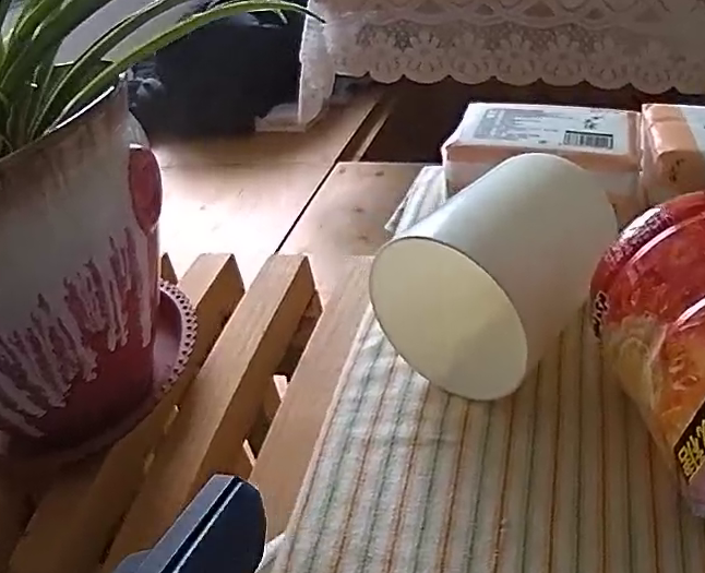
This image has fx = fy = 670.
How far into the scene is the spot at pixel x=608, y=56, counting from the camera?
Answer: approximately 944 millimetres
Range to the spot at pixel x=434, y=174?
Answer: approximately 449 millimetres
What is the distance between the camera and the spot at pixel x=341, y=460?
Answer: approximately 260 millimetres
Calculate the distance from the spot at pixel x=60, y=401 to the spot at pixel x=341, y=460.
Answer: approximately 132 millimetres
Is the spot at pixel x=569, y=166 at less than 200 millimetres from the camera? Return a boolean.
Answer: false
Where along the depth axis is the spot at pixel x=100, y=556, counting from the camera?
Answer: approximately 271 millimetres
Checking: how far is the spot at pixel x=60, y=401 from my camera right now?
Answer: approximately 283 millimetres
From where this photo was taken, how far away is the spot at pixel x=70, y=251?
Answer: approximately 249 millimetres
